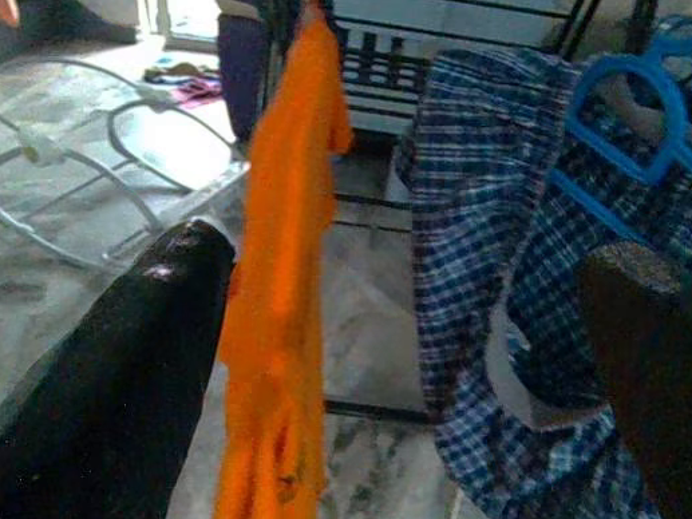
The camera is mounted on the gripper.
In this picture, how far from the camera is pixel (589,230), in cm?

36.4

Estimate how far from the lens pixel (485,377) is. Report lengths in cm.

38.2

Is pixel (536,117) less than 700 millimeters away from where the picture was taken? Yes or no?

yes

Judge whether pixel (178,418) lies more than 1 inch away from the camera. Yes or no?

yes

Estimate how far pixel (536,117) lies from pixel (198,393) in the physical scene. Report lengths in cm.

34.5

